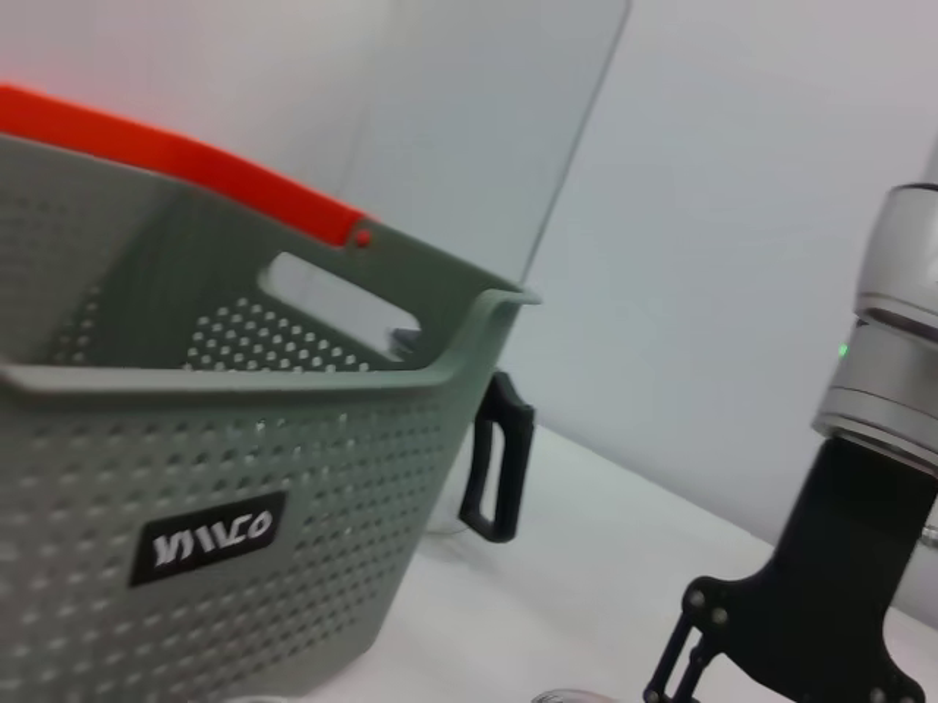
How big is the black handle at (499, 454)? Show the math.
Real size ≈ 10.3 cm
Edges: (485, 539), (511, 383)
Apparent size = √((511 - 485)² + (539 - 383)²) = 158 px
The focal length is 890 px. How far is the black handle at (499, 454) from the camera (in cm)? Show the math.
Distance from the camera = focal length · real size / apparent size = 890 · 10.3 / 158 = 58.0 cm
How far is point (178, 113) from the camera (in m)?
0.52
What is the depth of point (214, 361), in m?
0.52
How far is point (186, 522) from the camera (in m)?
0.27
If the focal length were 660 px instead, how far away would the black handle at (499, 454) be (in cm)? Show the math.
Distance from the camera = focal length · real size / apparent size = 660 · 10.3 / 158 = 43.0 cm
